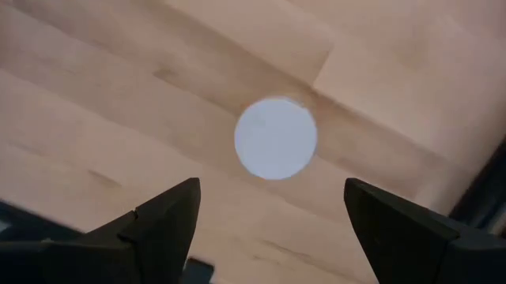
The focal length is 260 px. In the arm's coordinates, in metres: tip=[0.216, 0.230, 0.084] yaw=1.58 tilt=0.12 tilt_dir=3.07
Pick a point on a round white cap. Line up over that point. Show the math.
Round white cap: at (276, 138)
Going straight down, the gripper lands at: (270, 164)
Offset right in the picture: about 0.003 m
Offset up in the picture: about 0.014 m
Picture right, in the arm's axes = (cos(yaw), sin(yaw)) = (cos(1.58), sin(1.58)) = (-0.009, 1.000)
Picture up, in the arm's axes = (-sin(yaw), cos(yaw)) = (-1.000, -0.009)
Move = offset right * picture right + offset up * picture up = 0.003 * (-0.009, 1.000) + 0.014 * (-1.000, -0.009) = (-0.014, 0.003) m
Target = tip + move = (0.216, 0.230) + (-0.014, 0.003) = (0.202, 0.233) m
Length of the move = sqrt((-0.014)^2 + 0.003^2) = 0.014 m
Lined up before the move (within 0.02 m)? 0.014 < 0.02, so yes
